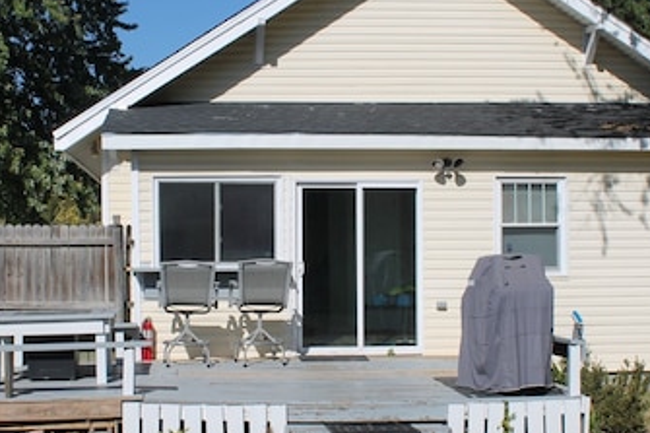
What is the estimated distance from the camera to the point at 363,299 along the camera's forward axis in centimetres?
1236

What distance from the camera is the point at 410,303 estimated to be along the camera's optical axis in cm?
1245

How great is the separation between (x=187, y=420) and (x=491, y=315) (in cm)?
277

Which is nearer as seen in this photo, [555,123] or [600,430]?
[600,430]

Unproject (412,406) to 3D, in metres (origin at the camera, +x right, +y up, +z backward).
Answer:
(0.73, -1.60, -8.93)

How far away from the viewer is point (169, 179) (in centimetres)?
1211

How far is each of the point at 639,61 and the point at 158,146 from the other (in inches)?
246

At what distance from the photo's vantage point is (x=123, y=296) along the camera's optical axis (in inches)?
469

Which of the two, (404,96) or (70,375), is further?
(404,96)

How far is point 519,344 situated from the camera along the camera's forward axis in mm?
9129

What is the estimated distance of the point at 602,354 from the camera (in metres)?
12.6

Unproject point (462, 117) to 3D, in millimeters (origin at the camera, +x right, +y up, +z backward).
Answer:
(1637, 1174, -12759)

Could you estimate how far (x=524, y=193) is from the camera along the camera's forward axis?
12656 mm

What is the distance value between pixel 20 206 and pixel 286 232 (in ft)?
57.7

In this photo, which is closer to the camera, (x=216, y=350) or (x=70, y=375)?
(x=70, y=375)

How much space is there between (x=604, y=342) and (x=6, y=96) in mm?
20916

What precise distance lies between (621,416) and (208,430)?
340 centimetres

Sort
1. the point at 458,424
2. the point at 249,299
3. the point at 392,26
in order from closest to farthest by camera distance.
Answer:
the point at 458,424 → the point at 249,299 → the point at 392,26

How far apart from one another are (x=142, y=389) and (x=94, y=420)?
83cm

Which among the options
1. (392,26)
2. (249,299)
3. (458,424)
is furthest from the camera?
(392,26)

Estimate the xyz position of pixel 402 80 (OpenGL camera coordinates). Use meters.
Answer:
(0.96, 1.68, -13.31)

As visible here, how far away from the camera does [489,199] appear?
12512 mm

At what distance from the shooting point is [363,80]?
13.3 meters
